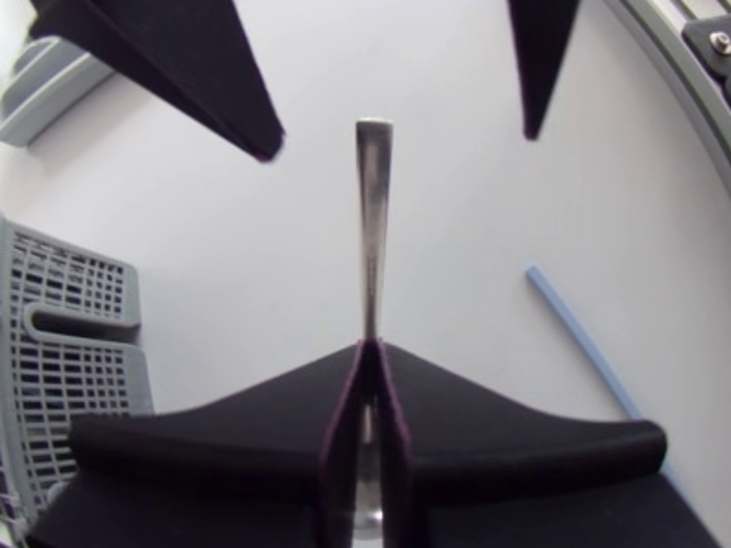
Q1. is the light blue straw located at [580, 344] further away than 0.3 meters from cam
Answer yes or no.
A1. no

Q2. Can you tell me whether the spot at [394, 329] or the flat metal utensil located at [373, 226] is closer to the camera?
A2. the flat metal utensil located at [373, 226]

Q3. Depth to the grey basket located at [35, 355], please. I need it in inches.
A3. approximately 6.7 inches

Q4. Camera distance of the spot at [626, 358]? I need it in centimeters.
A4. approximately 17.1 centimeters

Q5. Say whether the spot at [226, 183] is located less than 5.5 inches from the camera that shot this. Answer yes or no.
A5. no

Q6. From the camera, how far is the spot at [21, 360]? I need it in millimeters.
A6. approximately 158 millimeters

